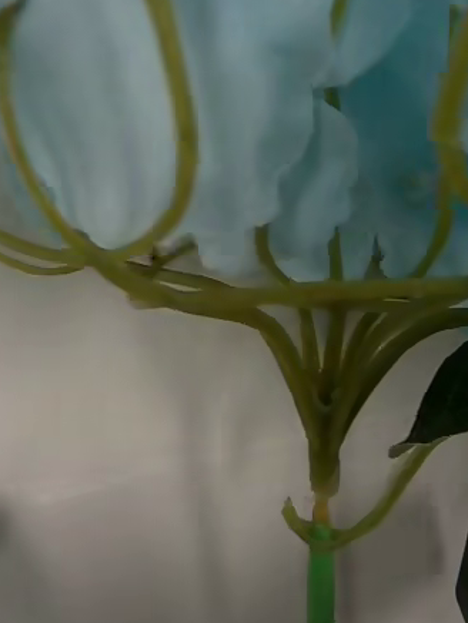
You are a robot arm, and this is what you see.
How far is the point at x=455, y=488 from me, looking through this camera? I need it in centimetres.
~12 centimetres.
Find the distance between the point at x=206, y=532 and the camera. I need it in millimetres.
~116 millimetres.
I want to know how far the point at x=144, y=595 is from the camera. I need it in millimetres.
~117 millimetres.
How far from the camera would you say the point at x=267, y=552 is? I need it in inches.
~5 inches.
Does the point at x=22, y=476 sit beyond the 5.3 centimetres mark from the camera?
Yes.
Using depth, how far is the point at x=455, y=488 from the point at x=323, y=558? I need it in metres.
~0.03 metres.
